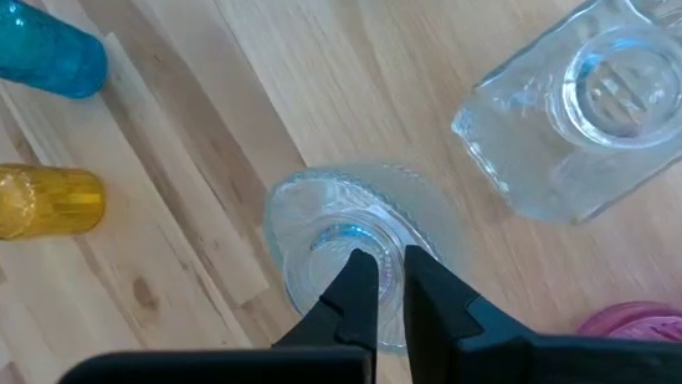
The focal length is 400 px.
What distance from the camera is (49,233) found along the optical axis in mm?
333

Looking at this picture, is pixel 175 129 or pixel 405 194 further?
pixel 175 129

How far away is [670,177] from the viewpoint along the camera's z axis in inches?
6.59

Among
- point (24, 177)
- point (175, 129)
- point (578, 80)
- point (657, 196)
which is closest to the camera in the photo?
point (578, 80)

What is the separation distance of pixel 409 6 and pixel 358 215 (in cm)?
11.5

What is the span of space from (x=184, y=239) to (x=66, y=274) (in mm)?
128

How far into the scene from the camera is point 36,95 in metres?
0.392

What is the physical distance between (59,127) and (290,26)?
31.2cm

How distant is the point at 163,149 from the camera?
0.369 meters

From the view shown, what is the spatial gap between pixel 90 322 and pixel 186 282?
0.109 meters

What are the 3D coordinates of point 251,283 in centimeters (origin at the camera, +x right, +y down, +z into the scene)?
(-7.8, 8.1, 35.4)

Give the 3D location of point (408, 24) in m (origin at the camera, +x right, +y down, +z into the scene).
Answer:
(0.031, -0.078, 0.187)

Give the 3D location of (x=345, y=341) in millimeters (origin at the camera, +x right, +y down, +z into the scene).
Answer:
(1, 22, 60)

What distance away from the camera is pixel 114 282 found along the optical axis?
0.377m

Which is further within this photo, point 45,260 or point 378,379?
point 45,260

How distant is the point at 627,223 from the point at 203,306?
32.6cm

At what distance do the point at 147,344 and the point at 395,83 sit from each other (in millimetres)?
335

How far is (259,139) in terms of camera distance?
13.91 inches

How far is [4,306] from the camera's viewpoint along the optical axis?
398 millimetres

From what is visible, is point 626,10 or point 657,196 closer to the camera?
point 626,10

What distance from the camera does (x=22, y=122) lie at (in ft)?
1.295

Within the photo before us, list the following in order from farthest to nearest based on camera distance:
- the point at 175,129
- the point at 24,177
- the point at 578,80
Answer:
the point at 175,129 > the point at 24,177 > the point at 578,80

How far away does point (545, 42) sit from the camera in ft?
0.373
